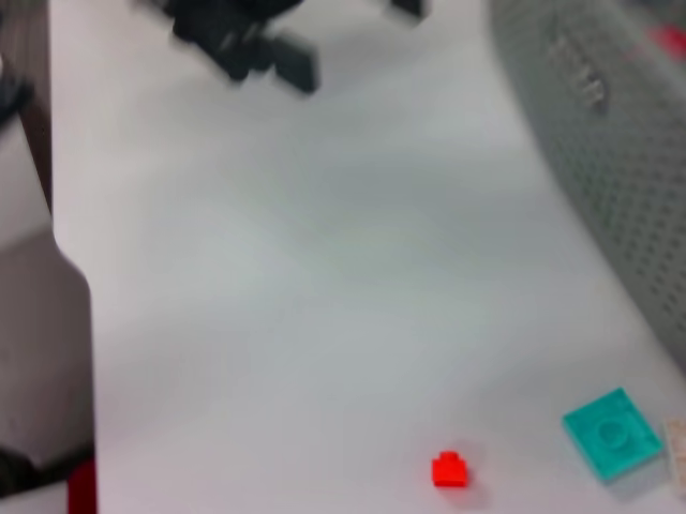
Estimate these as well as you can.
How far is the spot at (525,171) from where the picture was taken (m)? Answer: 0.41 metres
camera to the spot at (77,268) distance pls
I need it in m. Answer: 0.44 metres
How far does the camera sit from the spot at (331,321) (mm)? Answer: 376 millimetres
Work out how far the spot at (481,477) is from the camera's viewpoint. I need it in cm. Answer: 32 centimetres
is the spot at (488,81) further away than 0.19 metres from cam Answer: yes
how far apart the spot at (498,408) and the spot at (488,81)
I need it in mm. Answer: 243 millimetres
